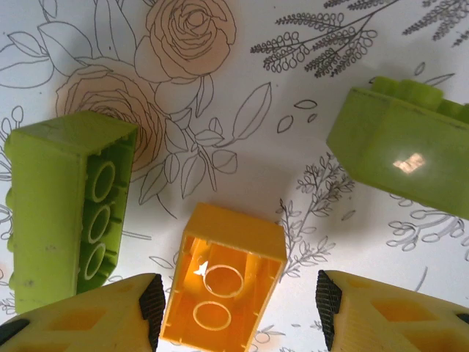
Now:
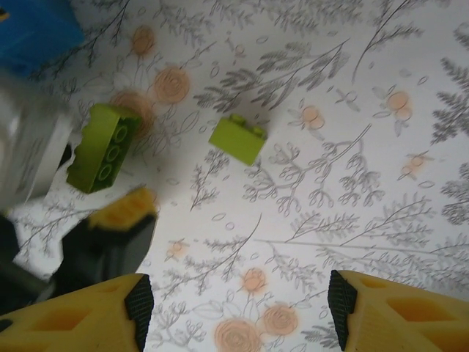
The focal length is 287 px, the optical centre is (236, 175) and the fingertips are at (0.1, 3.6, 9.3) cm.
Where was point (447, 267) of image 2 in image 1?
out of view
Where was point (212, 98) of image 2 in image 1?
[301, 44]
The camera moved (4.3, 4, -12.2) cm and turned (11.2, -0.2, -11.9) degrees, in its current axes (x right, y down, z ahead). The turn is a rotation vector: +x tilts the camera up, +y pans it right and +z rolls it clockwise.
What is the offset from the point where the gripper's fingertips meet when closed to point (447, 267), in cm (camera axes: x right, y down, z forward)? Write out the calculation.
Same point in image 1: out of view, so can't triangulate
Depth ≈ 20.2 cm
Right of the camera ≈ 15.1 cm
Down from the camera ≈ 6.5 cm
Offset = (right, down, depth) - fingertips = (15.1, 6.5, 20.2) - (0.1, 3.6, 9.3) = (15.0, 2.9, 10.9) cm
Between the fingers? no
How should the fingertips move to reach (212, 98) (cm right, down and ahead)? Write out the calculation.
Same point in image 1: (301, 44)
Lens distortion: small
Corrected for the turn = (301, 44) rotated by (-11.2, 0.2, 11.9) degrees = (317, 121)
Parallax in x = 317 - 212 = 105 px
Pixels from centre = 317 - 236 = 81 px
Depth = (focal length * move right - pixels from centre * move ahead) / parallax = (287 * 4.3 - 81 * (-12.2)) / 105 = (1234.1 - (-988.2)) / 105 = 2222.3 / 105 = 21.2 cm
Right of the camera = (x - centre x) * depth / focal length = (212 - 236) * 21.2 / 287 = -1.8 cm
Down from the camera = (y - centre y) * depth / focal length = (98 - 175) * 21.2 / 287 = -5.7 cm
Offset = (right, down, depth) - fingertips = (-1.8, -5.7, 21.2) - (0.1, 3.6, 9.3) = (-1.9, -9.3, 11.9) cm
Between the fingers? no
